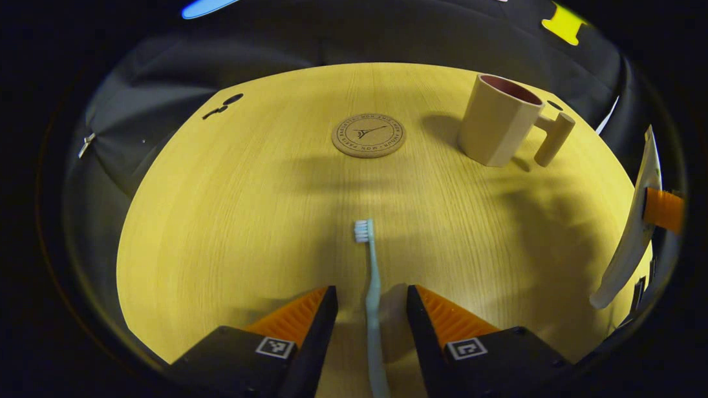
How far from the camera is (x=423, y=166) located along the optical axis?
0.688 feet

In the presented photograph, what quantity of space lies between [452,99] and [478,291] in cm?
34.1

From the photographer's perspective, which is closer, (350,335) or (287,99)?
(350,335)

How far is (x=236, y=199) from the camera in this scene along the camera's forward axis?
20.8 cm

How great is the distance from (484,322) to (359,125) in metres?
0.27

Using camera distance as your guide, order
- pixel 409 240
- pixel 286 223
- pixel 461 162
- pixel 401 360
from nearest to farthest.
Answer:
pixel 401 360 < pixel 409 240 < pixel 286 223 < pixel 461 162

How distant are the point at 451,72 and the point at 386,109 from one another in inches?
11.52

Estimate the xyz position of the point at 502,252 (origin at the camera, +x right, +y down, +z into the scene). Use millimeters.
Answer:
(131, 54, 143)

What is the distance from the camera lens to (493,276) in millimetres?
133

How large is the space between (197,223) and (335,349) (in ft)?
0.70

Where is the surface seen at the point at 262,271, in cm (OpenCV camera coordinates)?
(-8.2, 7.1, 15.9)

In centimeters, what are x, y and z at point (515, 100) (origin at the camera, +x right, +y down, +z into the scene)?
(13.9, -10.2, 12.0)

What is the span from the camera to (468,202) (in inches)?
6.99

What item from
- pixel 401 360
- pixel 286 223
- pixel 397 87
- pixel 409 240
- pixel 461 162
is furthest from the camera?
pixel 397 87

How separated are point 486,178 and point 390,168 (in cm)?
10.8

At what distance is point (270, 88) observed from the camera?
396 mm

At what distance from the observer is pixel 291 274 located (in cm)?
15.6

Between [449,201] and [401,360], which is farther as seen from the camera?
[449,201]

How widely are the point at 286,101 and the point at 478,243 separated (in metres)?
0.39

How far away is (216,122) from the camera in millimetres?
336

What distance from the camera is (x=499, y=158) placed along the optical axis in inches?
7.32

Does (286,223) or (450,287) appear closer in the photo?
(450,287)

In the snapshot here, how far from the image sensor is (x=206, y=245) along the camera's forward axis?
178 millimetres
